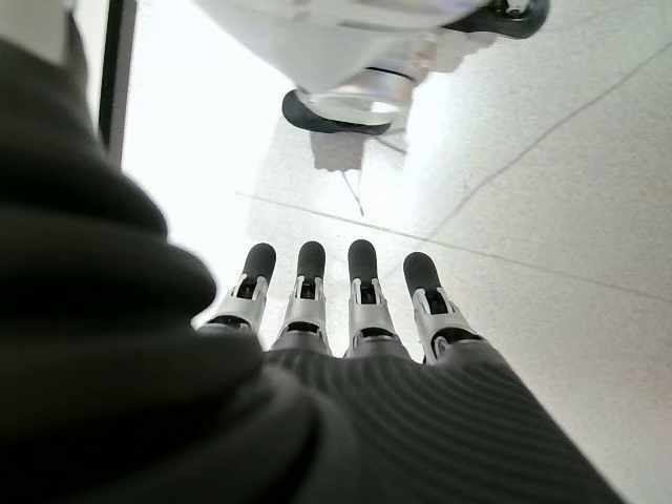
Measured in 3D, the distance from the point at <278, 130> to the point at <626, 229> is 0.59 m.
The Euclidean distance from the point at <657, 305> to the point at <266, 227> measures 0.68 m.
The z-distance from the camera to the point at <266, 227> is 0.58 m.
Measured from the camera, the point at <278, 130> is 0.54 m away.
